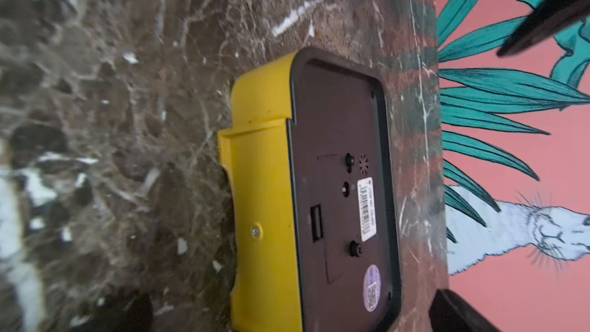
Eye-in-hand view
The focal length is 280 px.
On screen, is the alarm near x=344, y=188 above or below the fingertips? above
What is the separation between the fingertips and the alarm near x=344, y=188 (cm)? 6.4 cm
